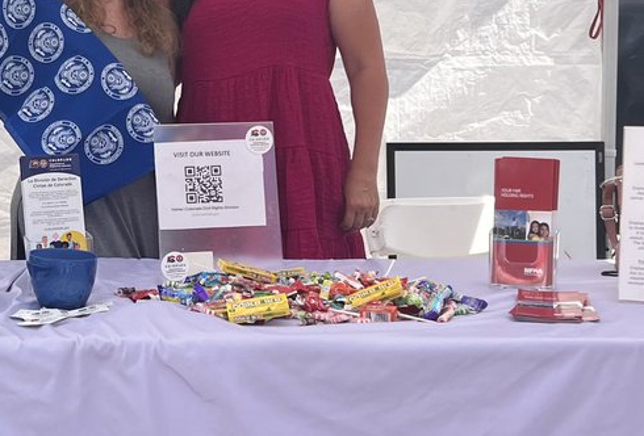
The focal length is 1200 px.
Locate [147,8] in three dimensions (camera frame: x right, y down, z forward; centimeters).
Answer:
(-37, -44, 251)

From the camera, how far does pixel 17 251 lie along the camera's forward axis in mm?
2460

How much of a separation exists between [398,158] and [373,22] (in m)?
1.25

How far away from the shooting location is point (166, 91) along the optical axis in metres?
2.49

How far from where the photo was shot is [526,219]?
75.3 inches

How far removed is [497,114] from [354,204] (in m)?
1.45

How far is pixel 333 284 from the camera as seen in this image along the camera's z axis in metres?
1.89

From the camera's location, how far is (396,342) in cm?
162

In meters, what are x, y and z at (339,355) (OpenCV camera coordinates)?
(0.02, 0.18, 1.60)

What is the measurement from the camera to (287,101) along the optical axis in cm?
254

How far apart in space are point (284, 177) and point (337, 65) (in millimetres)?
1650

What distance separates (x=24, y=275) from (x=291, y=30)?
81 cm

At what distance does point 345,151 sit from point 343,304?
3.06 feet

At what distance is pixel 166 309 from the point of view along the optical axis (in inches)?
71.0

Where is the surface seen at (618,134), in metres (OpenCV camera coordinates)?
(1.08, -0.31, 4.66)

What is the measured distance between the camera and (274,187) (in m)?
2.06

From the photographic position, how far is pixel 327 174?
2643 mm

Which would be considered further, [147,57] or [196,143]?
[147,57]

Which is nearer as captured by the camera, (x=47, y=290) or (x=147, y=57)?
(x=47, y=290)

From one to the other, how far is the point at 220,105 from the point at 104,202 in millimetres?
336
